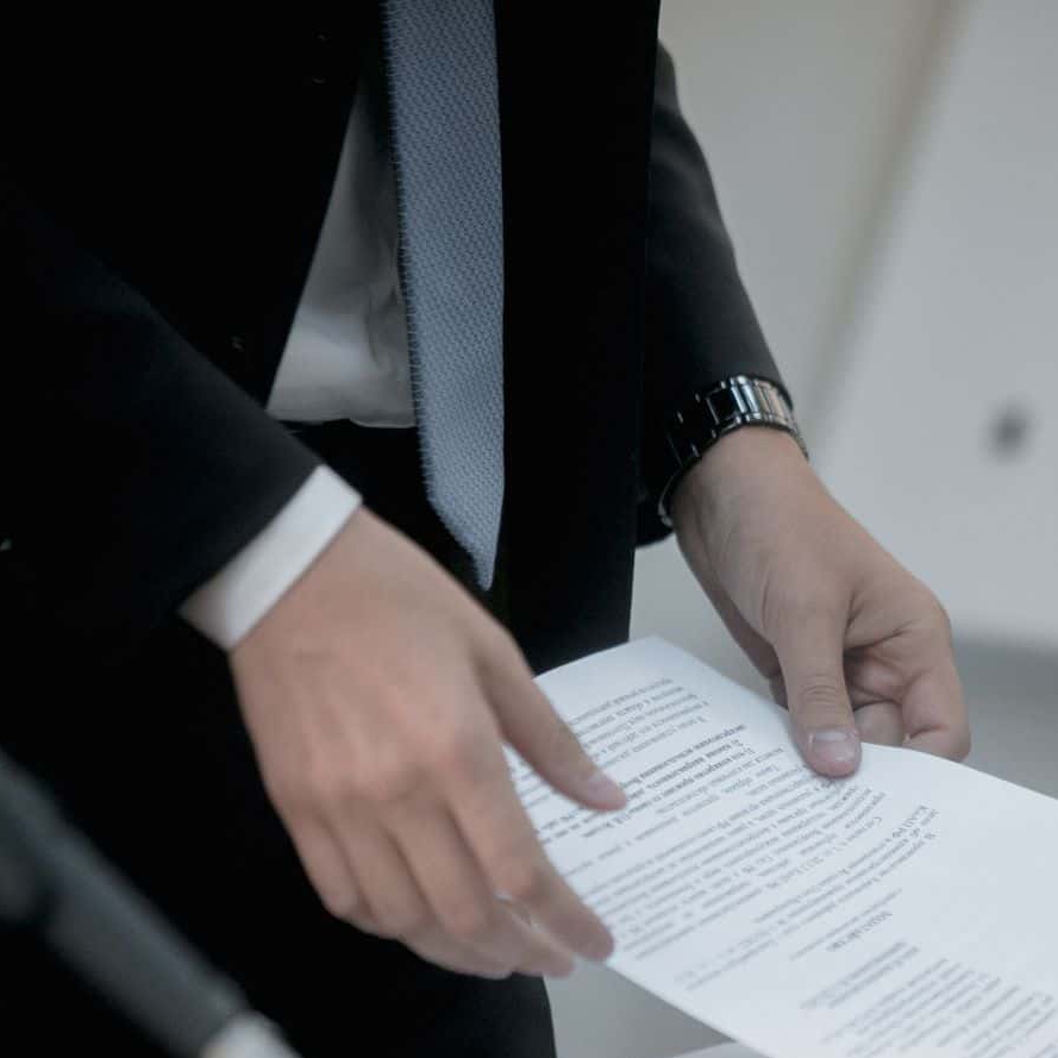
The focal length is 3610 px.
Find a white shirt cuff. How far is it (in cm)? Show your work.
Position in the image: (271, 559)
Edges: (202, 630), (344, 480)
Size in the image = √((344 − 202)² + (630 − 480)²) = 207 px
Actual size ≈ 7.2 cm
Depth = focal length × actual size / size in the image = 3610 × 7.2 / 207 = 125.6 cm
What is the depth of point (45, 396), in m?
1.271
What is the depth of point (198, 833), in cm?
148.8
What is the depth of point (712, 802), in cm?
137.8
